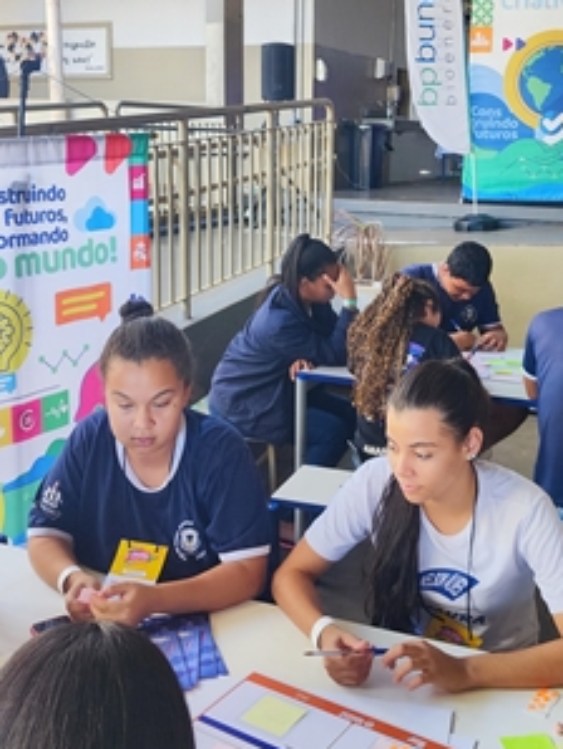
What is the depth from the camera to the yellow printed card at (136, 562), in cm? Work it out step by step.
Edge pixels: (104, 584), (168, 546)
Actual size across the view ≈ 16.3 cm
Size in the image = √((168 - 104)² + (584 - 546)²) = 74 px
Focal length ≈ 850 px
Distance from the camera = focal length · actual size / size in the image = 850 · 16.3 / 74 = 187.2 cm
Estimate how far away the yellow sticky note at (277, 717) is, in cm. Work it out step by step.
Edge pixels: (242, 719), (306, 708)
Actual size across the view ≈ 10.5 cm
Size in the image = √((306 - 242)² + (719 - 708)²) = 65 px
Distance from the camera = focal length · actual size / size in the image = 850 · 10.5 / 65 = 137.3 cm
